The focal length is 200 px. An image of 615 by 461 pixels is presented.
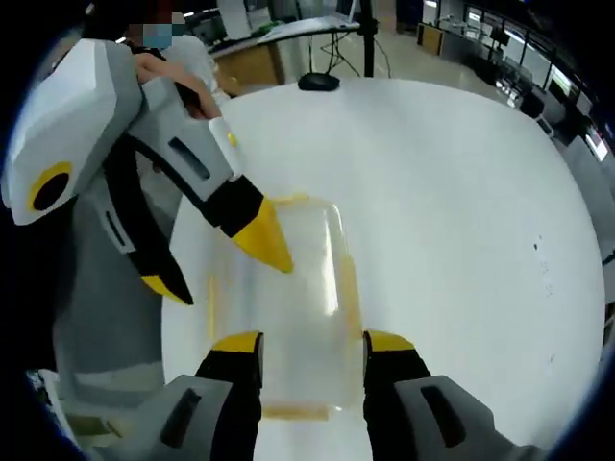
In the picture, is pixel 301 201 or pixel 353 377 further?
pixel 301 201

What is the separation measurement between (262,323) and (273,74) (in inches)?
68.71

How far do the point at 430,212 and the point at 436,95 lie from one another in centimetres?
38.8

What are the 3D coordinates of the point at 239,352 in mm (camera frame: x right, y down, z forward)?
(-33, 53, 80)

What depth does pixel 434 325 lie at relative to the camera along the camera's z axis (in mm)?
177

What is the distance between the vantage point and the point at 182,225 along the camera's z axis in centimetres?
27.7

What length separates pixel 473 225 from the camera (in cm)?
21.3

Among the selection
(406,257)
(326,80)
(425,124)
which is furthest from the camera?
(326,80)

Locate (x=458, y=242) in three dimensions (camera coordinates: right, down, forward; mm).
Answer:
(188, 6, 208)

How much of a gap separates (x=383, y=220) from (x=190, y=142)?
0.218 meters

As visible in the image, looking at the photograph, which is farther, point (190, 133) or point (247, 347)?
point (247, 347)

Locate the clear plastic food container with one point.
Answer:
[300, 288]

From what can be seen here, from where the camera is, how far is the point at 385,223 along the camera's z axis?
233 millimetres

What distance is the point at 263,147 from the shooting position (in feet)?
1.036

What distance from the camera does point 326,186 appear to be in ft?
0.867

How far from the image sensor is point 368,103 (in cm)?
34.1

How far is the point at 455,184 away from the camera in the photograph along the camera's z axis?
24.1cm

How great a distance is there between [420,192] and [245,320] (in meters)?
0.272

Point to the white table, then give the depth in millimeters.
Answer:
[462,211], 223 millimeters
